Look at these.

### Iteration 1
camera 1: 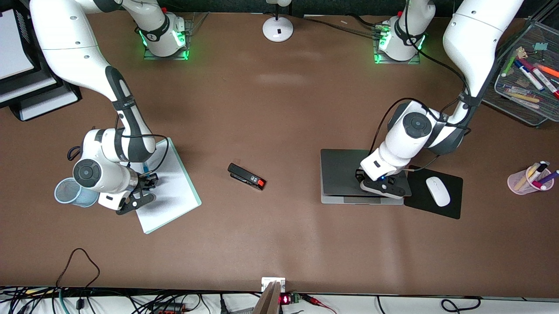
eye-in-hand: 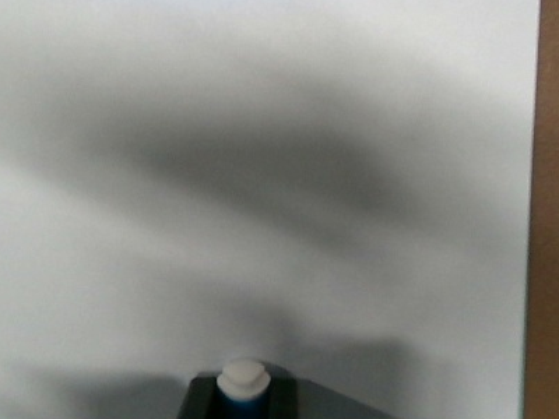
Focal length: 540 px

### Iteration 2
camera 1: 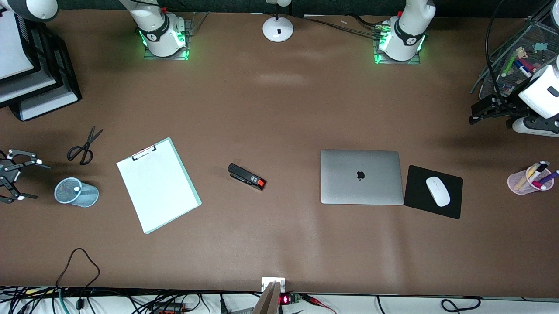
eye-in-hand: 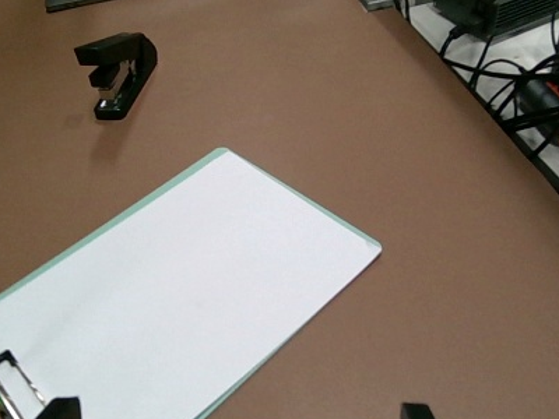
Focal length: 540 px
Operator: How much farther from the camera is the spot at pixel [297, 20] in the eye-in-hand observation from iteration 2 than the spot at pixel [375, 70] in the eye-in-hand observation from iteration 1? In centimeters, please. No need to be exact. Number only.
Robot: 64
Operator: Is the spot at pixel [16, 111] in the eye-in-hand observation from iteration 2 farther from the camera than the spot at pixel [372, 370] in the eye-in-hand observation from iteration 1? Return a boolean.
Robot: True
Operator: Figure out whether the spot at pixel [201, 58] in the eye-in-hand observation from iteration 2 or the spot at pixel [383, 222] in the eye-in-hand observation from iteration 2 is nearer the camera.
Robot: spot at pixel [383, 222] in the eye-in-hand observation from iteration 2
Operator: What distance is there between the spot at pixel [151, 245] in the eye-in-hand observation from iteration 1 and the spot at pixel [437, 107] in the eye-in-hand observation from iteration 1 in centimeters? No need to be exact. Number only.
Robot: 9
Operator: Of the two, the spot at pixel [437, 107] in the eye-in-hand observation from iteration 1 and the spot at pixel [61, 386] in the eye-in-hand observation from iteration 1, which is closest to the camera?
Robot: spot at pixel [437, 107] in the eye-in-hand observation from iteration 1
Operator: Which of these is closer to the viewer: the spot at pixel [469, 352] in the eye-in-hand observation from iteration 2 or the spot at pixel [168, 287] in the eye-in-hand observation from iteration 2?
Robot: spot at pixel [469, 352] in the eye-in-hand observation from iteration 2
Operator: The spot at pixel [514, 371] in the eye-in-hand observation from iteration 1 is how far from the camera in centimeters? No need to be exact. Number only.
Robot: 16
